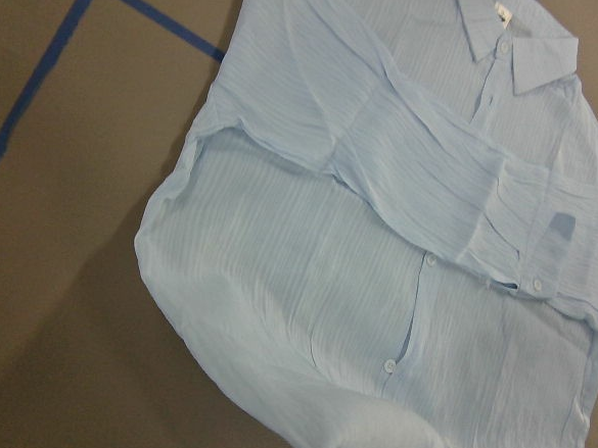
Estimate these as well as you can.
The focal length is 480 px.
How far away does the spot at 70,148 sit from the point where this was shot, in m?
About 0.345 m

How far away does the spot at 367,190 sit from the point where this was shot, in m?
About 0.441 m

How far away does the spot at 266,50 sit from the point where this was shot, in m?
About 0.421 m

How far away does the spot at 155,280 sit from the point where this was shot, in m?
About 0.339 m

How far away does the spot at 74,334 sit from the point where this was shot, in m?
About 0.335 m

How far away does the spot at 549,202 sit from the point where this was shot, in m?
About 0.565 m

